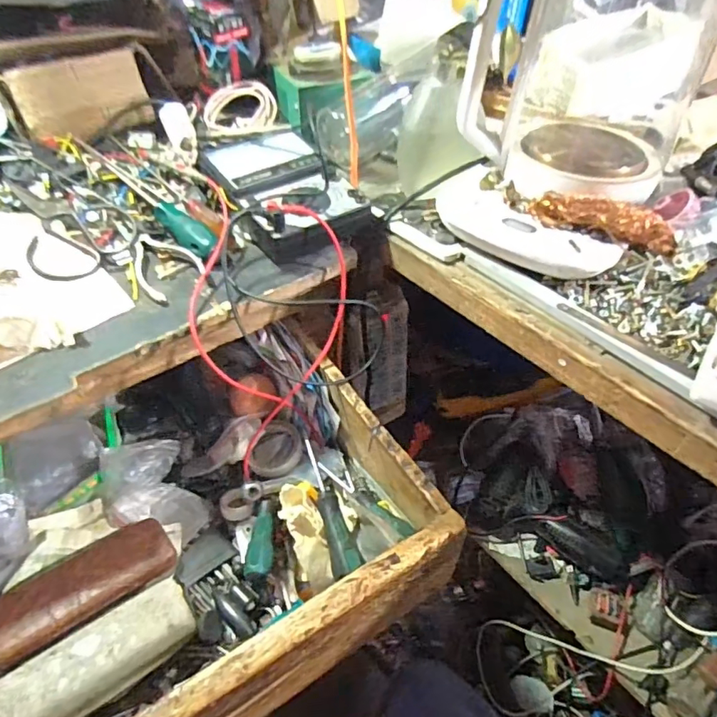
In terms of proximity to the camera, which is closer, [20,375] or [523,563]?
[20,375]

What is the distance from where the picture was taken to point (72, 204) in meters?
0.557

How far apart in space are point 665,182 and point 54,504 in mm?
639

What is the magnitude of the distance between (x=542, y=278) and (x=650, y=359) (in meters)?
0.110

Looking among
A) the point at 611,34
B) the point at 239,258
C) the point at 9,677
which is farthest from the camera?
the point at 611,34

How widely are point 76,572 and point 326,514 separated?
0.220 m

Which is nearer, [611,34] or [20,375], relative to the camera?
[20,375]

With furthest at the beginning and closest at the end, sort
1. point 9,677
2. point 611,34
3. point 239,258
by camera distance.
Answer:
point 611,34, point 239,258, point 9,677

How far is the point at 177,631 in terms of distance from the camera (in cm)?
42.4

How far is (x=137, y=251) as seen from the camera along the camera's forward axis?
50.0 cm

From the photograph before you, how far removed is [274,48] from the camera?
2.355 feet

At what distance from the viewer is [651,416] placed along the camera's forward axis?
1.210ft

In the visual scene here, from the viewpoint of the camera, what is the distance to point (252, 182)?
51.0 centimetres

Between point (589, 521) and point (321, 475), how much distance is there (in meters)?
0.389

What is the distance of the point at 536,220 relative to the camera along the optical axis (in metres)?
0.460

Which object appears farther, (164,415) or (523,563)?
(523,563)

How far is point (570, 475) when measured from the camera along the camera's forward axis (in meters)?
0.704

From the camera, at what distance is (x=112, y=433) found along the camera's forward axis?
535mm

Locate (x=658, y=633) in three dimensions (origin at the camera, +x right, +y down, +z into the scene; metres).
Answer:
(0.339, 0.312, 0.592)

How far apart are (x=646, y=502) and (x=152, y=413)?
60.4 cm

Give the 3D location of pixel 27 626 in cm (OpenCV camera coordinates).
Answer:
(-25.6, 20.7, 40.4)

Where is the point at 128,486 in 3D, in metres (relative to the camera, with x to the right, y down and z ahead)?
(-0.220, 0.123, 0.501)

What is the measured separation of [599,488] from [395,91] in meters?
0.568
